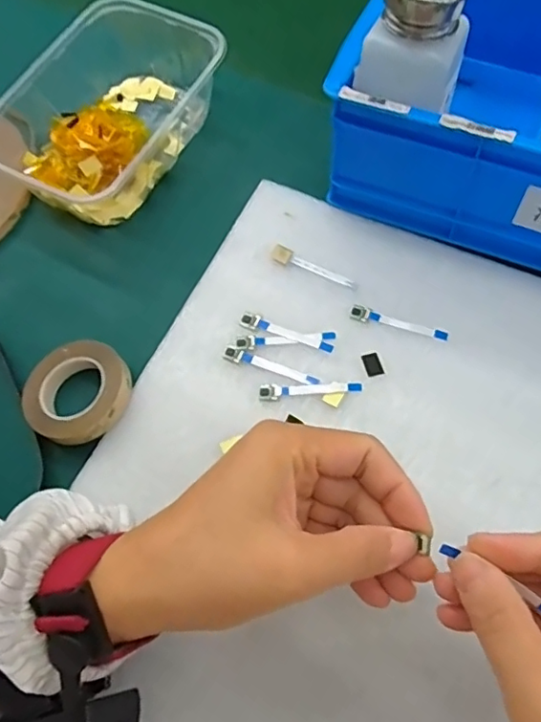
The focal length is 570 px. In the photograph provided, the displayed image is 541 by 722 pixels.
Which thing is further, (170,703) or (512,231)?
(512,231)

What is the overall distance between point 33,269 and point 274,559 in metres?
0.292

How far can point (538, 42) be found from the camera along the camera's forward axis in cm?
42.4

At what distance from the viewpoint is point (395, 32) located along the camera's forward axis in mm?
303

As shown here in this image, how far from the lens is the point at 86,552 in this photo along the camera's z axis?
0.238 meters

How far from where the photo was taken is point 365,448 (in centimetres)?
23.8

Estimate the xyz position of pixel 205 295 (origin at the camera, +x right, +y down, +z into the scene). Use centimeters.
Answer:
(-4.1, -4.2, 36.8)

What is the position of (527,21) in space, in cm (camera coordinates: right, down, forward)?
(18.6, -24.5, 41.8)

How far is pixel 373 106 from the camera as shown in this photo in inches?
12.34

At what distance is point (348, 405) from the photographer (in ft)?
1.074

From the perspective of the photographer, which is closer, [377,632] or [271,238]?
[377,632]

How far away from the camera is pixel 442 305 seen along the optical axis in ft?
1.153

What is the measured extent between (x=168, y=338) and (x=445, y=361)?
16.9 centimetres

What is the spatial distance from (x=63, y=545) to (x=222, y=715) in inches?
4.65

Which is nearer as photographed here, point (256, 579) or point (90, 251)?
point (256, 579)

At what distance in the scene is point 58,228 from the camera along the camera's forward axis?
0.417m

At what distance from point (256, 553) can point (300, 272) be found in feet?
0.685

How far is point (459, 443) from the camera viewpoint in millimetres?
309

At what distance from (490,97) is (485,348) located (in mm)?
240

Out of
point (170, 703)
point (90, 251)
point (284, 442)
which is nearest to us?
point (284, 442)

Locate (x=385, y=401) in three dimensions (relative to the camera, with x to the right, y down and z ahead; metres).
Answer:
(0.067, 0.023, 0.325)

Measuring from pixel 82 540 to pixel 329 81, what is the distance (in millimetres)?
270

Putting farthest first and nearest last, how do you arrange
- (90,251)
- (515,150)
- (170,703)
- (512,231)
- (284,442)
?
(90,251) → (512,231) → (515,150) → (170,703) → (284,442)
